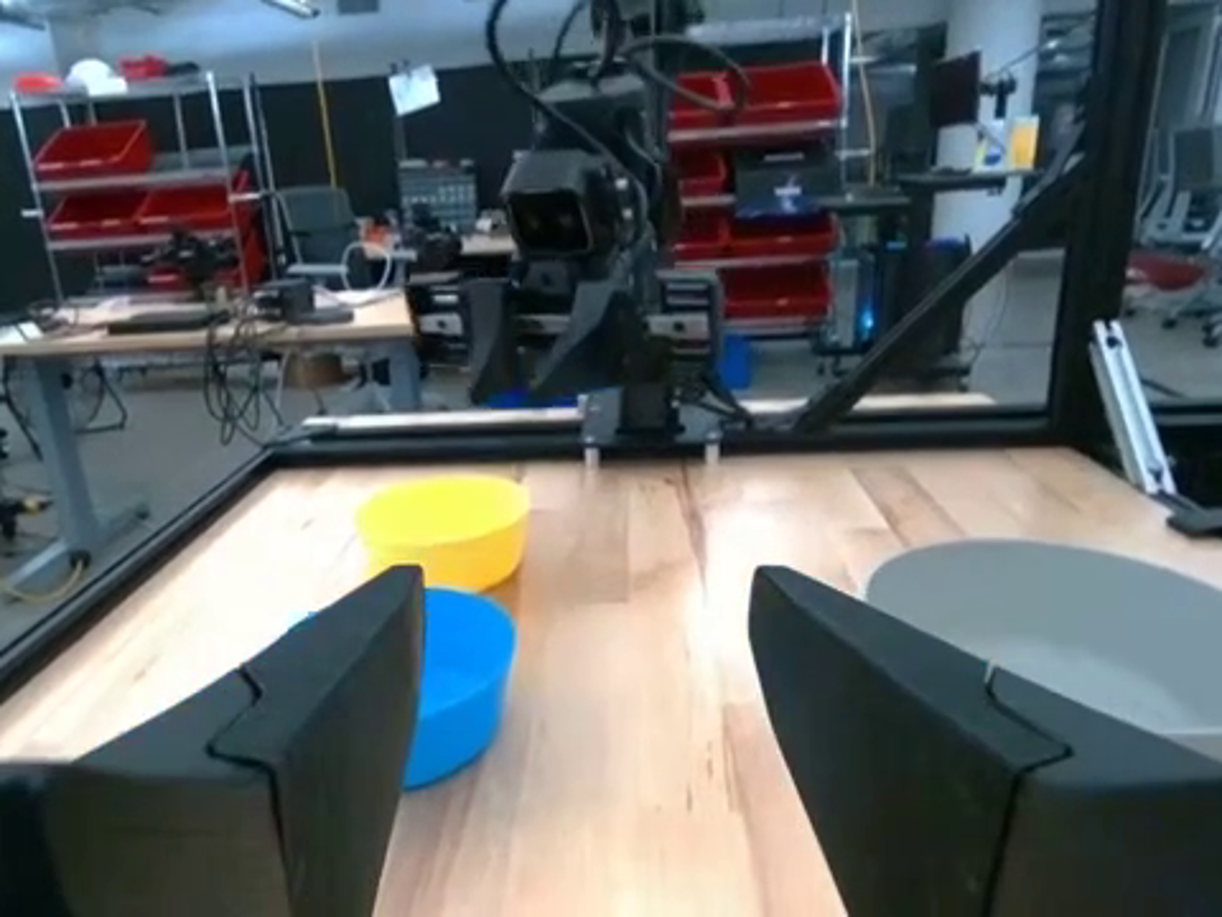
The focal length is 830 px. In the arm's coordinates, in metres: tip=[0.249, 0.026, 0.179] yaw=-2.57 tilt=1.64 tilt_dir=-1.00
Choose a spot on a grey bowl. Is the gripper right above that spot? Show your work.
Grey bowl: at (1085, 640)
Spot straight below the gripper: below the image
Gap right in the image: about 0.259 m
Gap up in the image: about 0.265 m
Image right, in the arm's axes = (cos(yaw), sin(yaw)) = (cos(-2.57), sin(-2.57)) = (-0.841, -0.541)
Image up, in the arm's axes = (-sin(yaw), cos(yaw)) = (0.541, -0.841)
Move = gap right * image right + gap up * image up = 0.259 * (-0.841, -0.541) + 0.265 * (0.541, -0.841) = (-0.074, -0.363) m
New position = tip + move = (0.249, 0.026) + (-0.074, -0.363) = (0.175, -0.337) m
Length of the move = sqrt((-0.074)^2 + (-0.363)^2) = 0.370 m
Lined up (within 0.02 m)? 0.370 >= 0.02, so no
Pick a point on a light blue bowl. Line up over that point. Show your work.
Light blue bowl: at (449, 673)
Spot straight below the gripper: below the image
Gap right in the image: about -0.057 m
Gap up in the image: about 0.284 m
Image right, in the arm's axes = (cos(yaw), sin(yaw)) = (cos(-2.57), sin(-2.57)) = (-0.841, -0.541)
Image up, in the arm's axes = (-sin(yaw), cos(yaw)) = (0.541, -0.841)
Move = gap right * image right + gap up * image up = -0.057 * (-0.841, -0.541) + 0.284 * (0.541, -0.841) = (0.202, -0.208) m
New position = tip + move = (0.249, 0.026) + (0.202, -0.208) = (0.451, -0.182) m
Length of the move = sqrt(0.202^2 + (-0.208)^2) = 0.290 m
Already lined up (within 0.02 m)? 0.290 >= 0.02, so no
